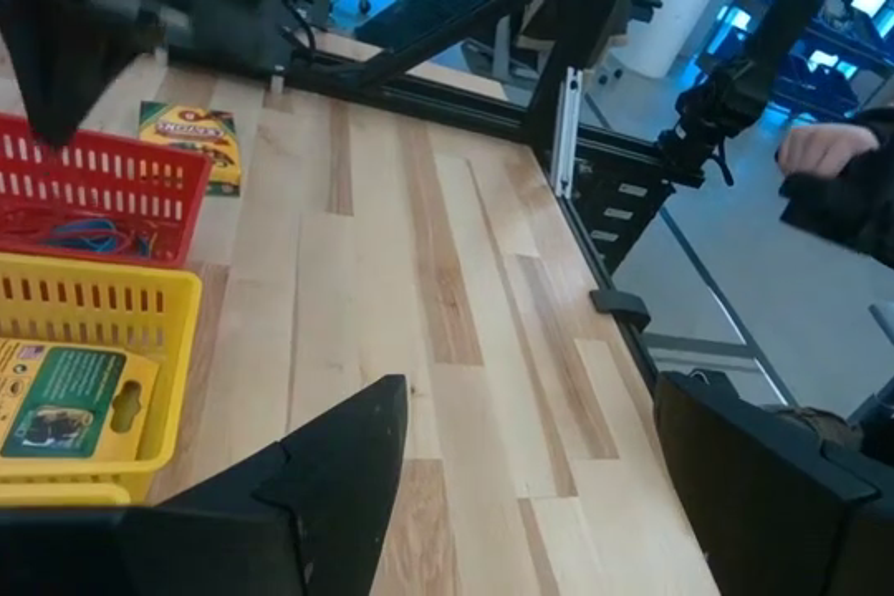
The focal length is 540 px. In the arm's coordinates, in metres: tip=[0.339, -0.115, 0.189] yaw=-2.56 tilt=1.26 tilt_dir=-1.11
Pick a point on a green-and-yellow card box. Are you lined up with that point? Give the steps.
Green-and-yellow card box: pixel (48, 398)
Spot straight below the gripper: below the image
Offset right in the image ≈ -0.170 m
Offset up in the image ≈ 0.094 m
Image right, in the arm's axes = (cos(yaw), sin(yaw)) = (cos(-2.56), sin(-2.56)) = (-0.836, -0.549)
Image up, in the arm's axes = (-sin(yaw), cos(yaw)) = (0.549, -0.836)
Move = offset right × image right + offset up × image up = -0.170 × (-0.836, -0.549) + 0.094 × (0.549, -0.836) = (0.194, 0.015) m
Goal = tip + move = (0.339, -0.115) + (0.194, 0.015) = (0.533, -0.100) m
Distance to move = √(0.194² + 0.015²) = 0.195 m
Lined up (within 0.02 m)? 0.195 ≥ 0.02, so no
